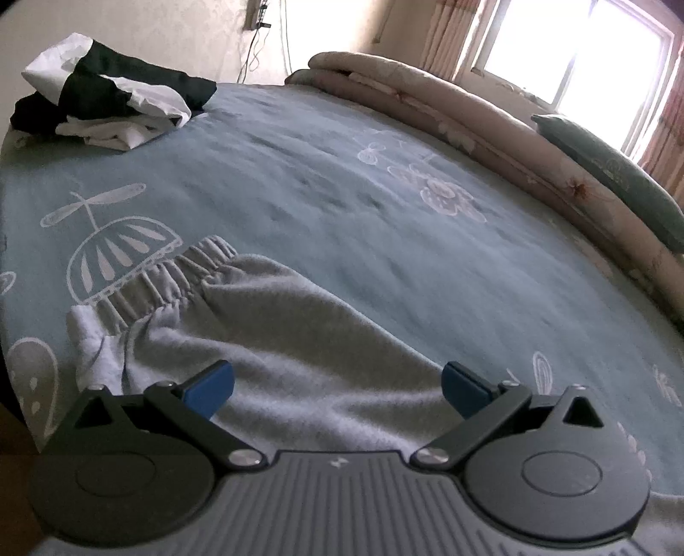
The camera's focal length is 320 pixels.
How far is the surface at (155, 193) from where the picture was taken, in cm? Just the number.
27.1

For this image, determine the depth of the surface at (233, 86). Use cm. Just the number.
72.2

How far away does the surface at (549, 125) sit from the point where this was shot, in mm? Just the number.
700

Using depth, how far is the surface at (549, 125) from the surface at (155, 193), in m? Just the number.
0.997

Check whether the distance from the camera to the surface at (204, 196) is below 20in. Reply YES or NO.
YES.

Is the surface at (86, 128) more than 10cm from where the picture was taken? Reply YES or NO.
YES.

